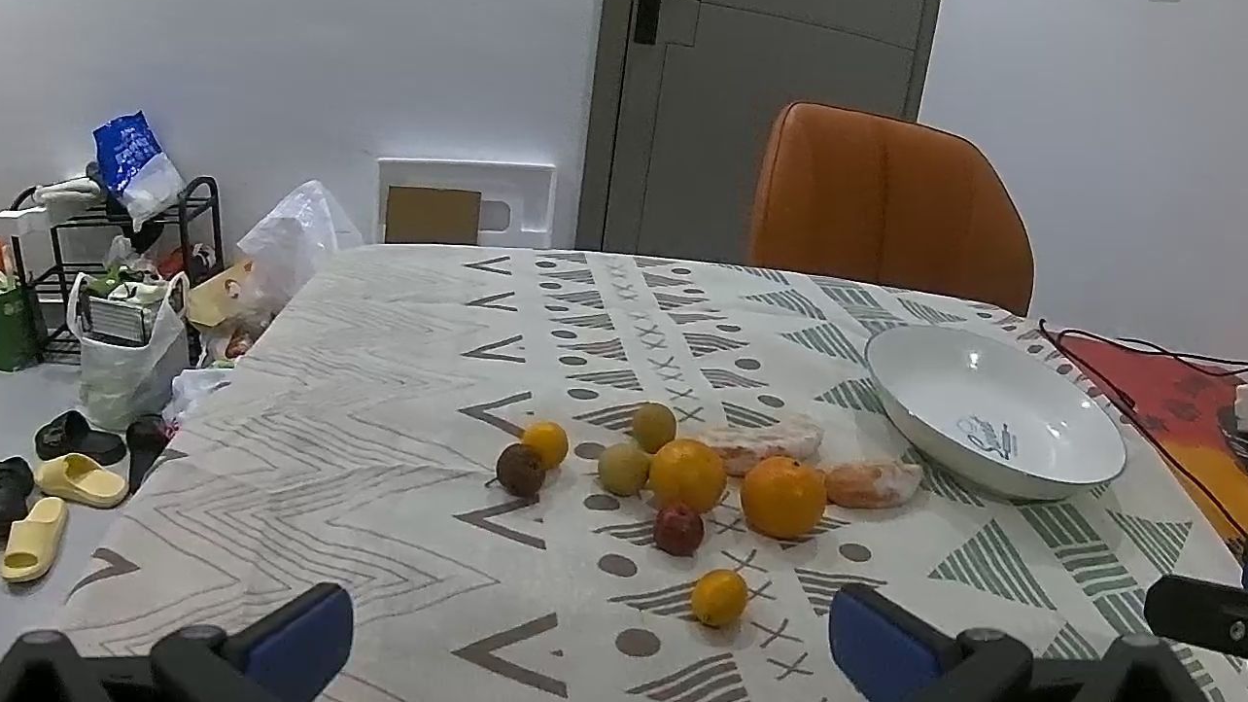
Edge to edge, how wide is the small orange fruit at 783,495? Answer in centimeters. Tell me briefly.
About 4.3 cm.

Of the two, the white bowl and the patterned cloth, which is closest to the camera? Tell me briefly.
Looks like the patterned cloth.

